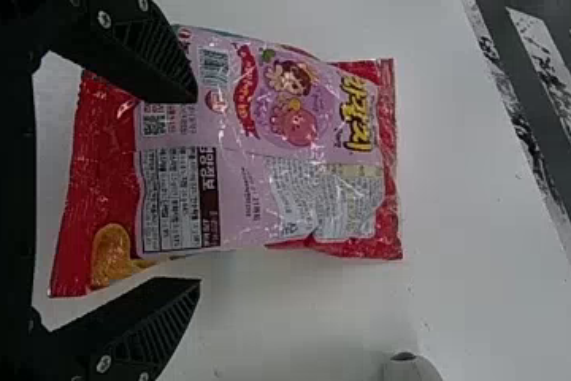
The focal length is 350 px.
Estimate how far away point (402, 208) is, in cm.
31.7
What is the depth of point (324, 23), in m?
0.385
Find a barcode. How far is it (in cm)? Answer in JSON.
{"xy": [214, 67], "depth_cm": 20.7}
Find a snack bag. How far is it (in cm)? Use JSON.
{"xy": [256, 167], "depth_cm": 20.7}
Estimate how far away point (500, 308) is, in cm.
31.4
